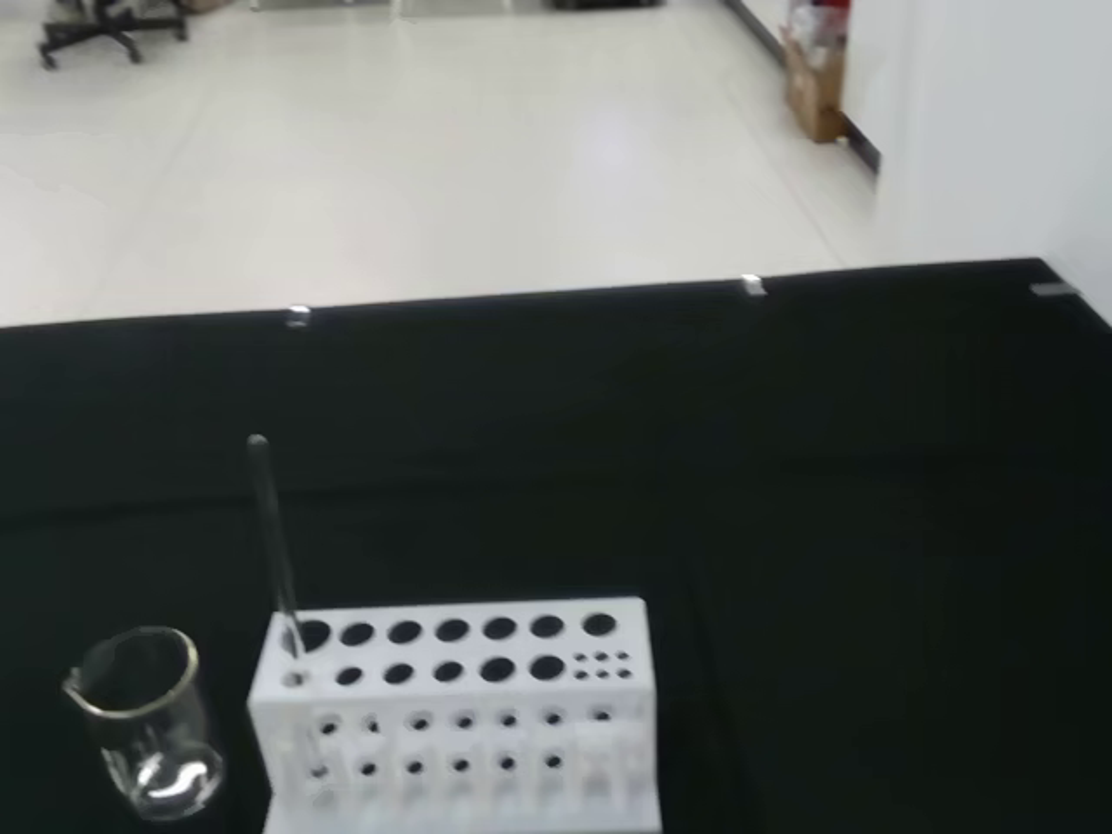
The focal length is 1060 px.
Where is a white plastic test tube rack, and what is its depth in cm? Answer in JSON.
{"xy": [461, 716], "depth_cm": 64.7}
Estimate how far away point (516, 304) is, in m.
1.17
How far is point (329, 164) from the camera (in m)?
3.62
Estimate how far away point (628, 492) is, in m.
0.89
